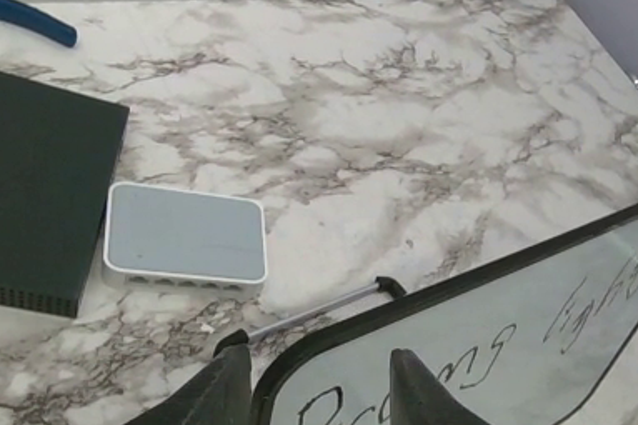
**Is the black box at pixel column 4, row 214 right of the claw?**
No.

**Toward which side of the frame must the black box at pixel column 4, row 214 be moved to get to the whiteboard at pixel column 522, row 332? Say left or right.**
Right.

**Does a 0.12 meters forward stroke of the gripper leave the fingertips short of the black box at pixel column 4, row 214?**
Yes.

